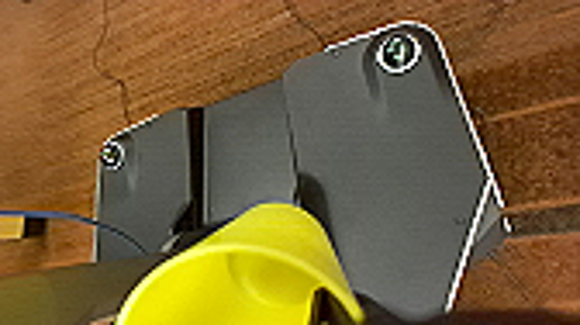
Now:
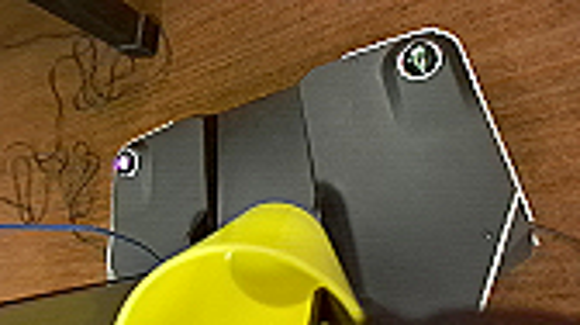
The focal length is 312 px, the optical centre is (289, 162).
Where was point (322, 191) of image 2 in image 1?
[304, 181]
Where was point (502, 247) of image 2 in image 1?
[473, 232]
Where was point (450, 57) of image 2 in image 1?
[428, 49]
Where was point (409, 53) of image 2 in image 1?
[388, 46]
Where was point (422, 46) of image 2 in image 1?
[401, 39]
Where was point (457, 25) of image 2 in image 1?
[438, 18]
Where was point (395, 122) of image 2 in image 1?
[374, 114]
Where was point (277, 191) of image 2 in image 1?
[262, 183]
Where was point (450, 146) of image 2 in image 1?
[426, 137]
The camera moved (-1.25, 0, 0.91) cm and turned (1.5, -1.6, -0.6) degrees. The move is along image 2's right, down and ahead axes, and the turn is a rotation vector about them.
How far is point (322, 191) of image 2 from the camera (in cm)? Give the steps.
Match in image 1: (304, 181)
Lens distortion: small
With the camera's turn undone = (304, 181) rotated by (-1.5, 1.6, 0.6) degrees = (313, 189)
Disparity in x = 313 − 322 = -9 px, too small to triangulate
Depth ≈ 43.1 cm
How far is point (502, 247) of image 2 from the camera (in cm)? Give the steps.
Match in image 1: (473, 232)
Lens distortion: small
With the camera's turn undone = (473, 232) rotated by (-1.5, 1.6, 0.6) degrees = (485, 244)
Disparity in x = 485 − 502 = -17 px
Pixels from centre = 485 − 289 = 196 px
Depth = (focal length × move right − pixels from centre × move ahead) / disparity = (312 × (-1.25) − 196 × 0.91) / (-17) = (-390 − 178.36) / (-17) = -568.36 / (-17) = 33.4 cm
